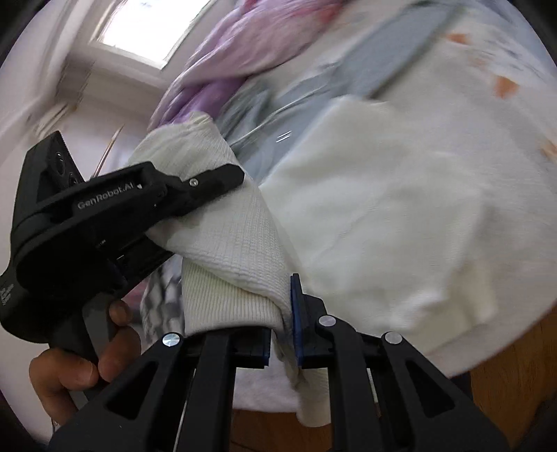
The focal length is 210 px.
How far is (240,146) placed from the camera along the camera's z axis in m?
0.481

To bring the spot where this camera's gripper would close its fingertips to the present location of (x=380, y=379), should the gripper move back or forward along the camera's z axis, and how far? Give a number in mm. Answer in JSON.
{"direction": "back", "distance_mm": 74}

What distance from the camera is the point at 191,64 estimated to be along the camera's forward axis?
0.955m

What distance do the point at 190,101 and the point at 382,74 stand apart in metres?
0.837

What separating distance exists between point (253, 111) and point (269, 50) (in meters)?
0.222

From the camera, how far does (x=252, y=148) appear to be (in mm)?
442

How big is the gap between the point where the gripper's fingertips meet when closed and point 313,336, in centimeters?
5.6

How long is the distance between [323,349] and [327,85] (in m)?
0.431

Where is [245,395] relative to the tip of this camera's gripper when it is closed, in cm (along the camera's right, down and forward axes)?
(-6.1, 28.1, 18.2)

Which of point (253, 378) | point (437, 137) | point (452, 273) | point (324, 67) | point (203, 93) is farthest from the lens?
point (203, 93)

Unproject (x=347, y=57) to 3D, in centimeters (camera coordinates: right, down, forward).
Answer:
(14.3, -35.0, 32.4)

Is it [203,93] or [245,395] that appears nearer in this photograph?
[245,395]

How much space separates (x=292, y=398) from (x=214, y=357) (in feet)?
0.979

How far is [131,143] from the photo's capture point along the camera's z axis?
2.308 m

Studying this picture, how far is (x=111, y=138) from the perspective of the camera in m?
2.106

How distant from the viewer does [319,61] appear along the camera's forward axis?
38.1 cm

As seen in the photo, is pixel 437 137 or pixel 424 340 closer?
pixel 424 340

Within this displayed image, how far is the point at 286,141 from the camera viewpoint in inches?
14.91

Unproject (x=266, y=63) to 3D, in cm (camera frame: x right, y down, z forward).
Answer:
(-3.4, -47.9, 49.3)

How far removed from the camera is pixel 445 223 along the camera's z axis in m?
0.164

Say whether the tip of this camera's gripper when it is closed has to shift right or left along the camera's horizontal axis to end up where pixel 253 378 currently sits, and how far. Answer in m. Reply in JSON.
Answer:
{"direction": "left", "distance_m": 0.043}

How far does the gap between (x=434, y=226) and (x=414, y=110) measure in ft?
0.537

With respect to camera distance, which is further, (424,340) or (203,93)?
(203,93)

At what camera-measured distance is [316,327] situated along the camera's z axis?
77 mm

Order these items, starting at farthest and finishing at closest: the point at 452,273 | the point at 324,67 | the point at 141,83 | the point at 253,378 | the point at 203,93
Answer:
1. the point at 141,83
2. the point at 203,93
3. the point at 324,67
4. the point at 253,378
5. the point at 452,273

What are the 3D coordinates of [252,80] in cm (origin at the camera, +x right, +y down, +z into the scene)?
(-8.1, -47.2, 57.0)

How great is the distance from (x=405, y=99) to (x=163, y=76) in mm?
3169
